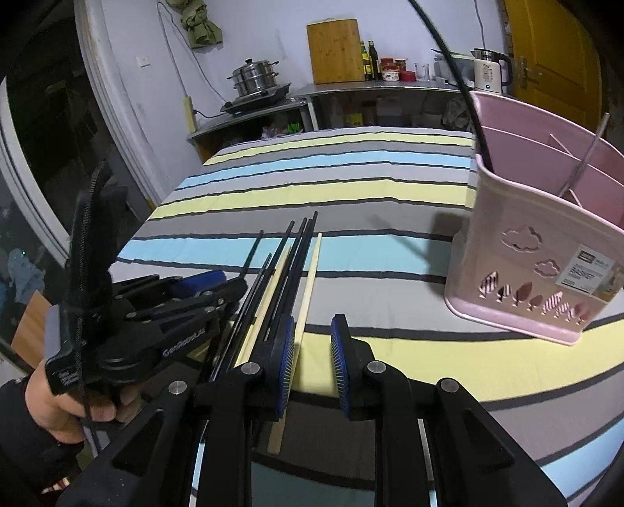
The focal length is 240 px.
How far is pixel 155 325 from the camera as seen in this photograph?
11.2 centimetres

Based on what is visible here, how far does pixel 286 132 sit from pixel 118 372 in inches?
49.17

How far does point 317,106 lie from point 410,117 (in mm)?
584

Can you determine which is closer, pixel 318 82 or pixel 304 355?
pixel 304 355

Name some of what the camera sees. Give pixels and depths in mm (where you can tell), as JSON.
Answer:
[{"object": "pale stick", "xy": [308, 289], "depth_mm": 198}, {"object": "pink basket", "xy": [546, 250]}]

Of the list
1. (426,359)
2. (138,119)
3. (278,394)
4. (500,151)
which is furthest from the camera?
(138,119)

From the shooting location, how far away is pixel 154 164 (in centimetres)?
100.3

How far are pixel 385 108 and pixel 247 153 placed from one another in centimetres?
109.0

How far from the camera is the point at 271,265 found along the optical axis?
228mm

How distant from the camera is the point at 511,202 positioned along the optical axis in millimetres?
80

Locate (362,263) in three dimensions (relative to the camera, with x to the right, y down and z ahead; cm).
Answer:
(4.5, 0.1, 20.3)

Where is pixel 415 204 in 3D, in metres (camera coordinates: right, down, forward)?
(0.115, -0.062, 0.240)

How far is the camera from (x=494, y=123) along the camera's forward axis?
0.379 feet

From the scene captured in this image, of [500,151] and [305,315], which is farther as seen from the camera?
[305,315]

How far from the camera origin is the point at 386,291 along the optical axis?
178 millimetres

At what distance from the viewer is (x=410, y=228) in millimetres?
218

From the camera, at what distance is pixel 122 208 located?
87 mm

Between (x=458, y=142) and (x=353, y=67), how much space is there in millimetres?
1128
